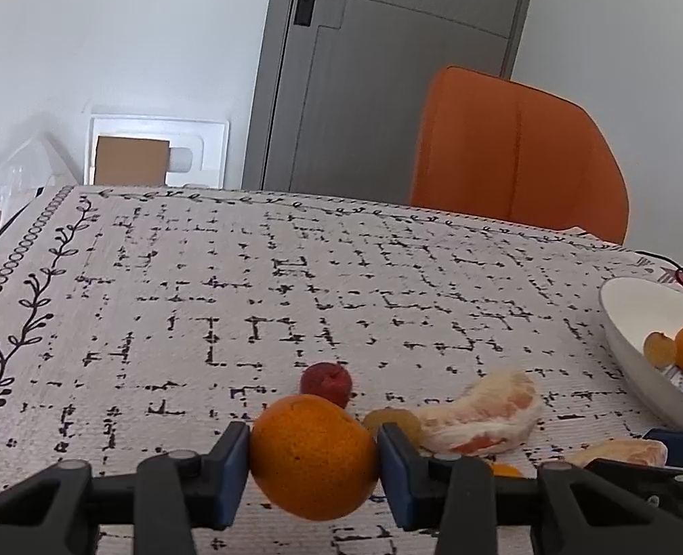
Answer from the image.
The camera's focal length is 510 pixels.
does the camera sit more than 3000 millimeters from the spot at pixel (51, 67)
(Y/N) N
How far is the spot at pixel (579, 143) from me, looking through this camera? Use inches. Approx. 33.1 inches
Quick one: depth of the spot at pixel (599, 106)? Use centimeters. Approx. 125.8 centimeters
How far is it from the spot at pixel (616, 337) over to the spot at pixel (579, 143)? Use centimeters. Approx. 67.0 centimeters
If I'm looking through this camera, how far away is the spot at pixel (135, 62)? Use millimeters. Approx. 1408 millimeters
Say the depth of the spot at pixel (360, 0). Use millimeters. Approx. 1462 millimeters
